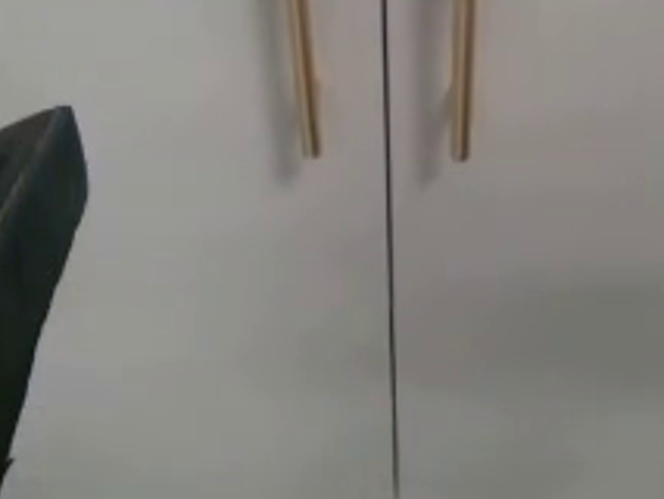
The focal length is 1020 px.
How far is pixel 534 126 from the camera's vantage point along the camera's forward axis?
564 millimetres

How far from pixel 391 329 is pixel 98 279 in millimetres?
201

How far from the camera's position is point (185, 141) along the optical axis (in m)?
0.589

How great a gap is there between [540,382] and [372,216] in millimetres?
211

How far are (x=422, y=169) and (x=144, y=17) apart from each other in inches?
7.10

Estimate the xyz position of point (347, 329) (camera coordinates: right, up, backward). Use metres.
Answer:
(0.013, -0.054, -0.712)

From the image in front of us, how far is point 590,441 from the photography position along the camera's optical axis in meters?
0.803

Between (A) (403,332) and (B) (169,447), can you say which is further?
(B) (169,447)

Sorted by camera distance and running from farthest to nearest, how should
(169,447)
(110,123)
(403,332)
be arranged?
1. (169,447)
2. (403,332)
3. (110,123)

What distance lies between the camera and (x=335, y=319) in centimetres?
70.4

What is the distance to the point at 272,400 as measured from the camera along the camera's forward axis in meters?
0.782

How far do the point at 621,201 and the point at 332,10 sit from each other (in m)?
0.218

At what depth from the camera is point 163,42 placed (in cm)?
53.8

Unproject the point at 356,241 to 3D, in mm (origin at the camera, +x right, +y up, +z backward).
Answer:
(18, 6, -643)

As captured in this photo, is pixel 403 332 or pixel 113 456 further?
pixel 113 456

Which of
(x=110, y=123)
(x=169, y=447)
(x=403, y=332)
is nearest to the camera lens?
(x=110, y=123)

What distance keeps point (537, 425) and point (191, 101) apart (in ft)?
1.294

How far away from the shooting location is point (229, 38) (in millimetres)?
533

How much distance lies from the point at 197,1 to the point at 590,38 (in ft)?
0.669

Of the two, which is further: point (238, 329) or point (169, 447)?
point (169, 447)

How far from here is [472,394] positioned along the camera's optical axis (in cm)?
76.3

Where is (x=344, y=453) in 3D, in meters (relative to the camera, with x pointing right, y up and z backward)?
(0.013, -0.164, -0.832)

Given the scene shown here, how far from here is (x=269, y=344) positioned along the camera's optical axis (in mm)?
729
